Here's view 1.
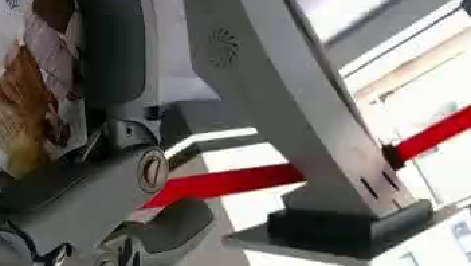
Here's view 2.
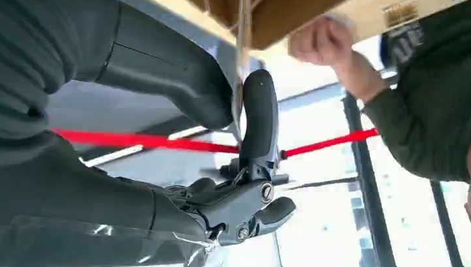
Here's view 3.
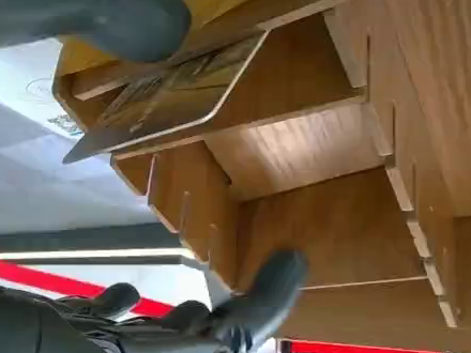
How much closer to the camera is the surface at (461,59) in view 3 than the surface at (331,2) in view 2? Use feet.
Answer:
0.2 feet.
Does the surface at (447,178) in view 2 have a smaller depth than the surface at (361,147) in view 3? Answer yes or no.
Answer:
No.
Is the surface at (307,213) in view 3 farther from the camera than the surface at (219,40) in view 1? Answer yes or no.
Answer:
No.
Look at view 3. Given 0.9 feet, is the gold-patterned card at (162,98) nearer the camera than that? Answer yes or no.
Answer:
Yes.
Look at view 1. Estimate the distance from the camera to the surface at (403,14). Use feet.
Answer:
9.9 feet.
